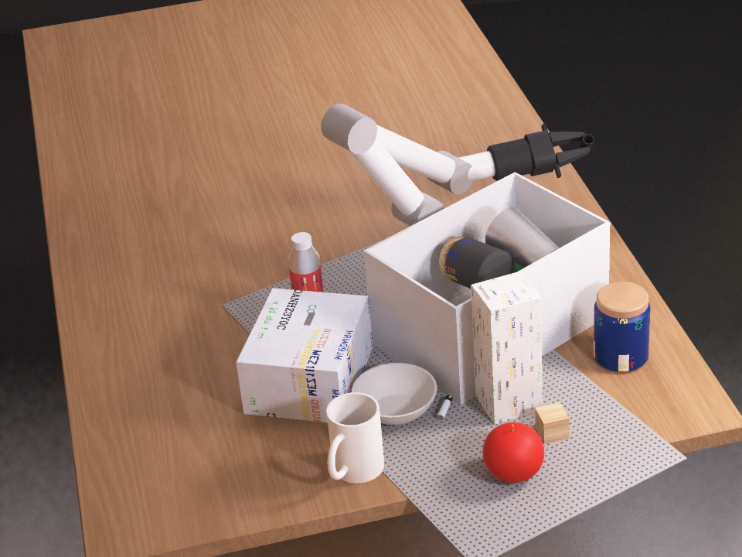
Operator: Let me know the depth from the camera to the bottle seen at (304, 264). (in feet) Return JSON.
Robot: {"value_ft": 7.9}
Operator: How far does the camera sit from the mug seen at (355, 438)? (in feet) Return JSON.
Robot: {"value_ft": 6.8}
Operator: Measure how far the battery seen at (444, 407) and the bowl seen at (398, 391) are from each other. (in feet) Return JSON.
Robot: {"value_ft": 0.3}
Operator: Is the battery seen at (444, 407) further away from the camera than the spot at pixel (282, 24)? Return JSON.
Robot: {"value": false}
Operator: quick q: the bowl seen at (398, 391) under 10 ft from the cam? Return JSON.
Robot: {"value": true}
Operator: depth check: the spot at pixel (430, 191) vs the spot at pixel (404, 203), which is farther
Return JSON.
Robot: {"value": "spot at pixel (430, 191)"}
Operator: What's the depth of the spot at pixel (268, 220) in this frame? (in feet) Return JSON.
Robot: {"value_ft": 8.8}
